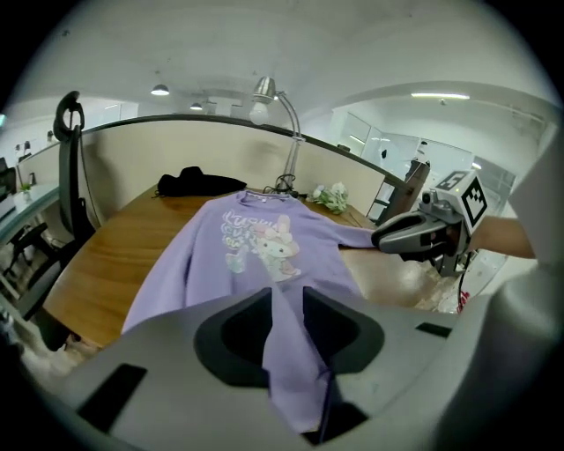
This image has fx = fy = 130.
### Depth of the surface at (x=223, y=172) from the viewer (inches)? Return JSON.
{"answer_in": 20}

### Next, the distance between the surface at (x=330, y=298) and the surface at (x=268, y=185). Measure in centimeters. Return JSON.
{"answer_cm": 57}

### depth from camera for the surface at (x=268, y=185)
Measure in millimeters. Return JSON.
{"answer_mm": 590}

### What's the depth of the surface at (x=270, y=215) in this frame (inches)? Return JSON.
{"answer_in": 15}

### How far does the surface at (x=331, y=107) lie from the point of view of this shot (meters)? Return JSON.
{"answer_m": 2.40}

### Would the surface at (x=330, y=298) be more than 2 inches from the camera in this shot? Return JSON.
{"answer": true}

